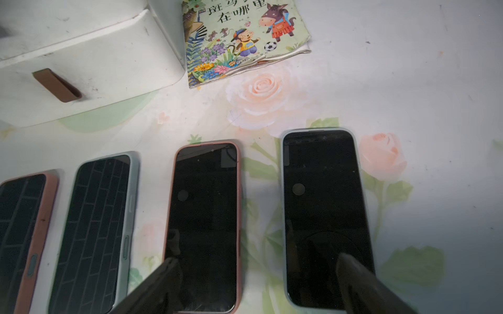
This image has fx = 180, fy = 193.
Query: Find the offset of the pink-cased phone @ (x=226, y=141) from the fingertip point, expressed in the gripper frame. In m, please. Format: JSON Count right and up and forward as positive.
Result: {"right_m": -0.03, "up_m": 0.02, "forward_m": 0.12}
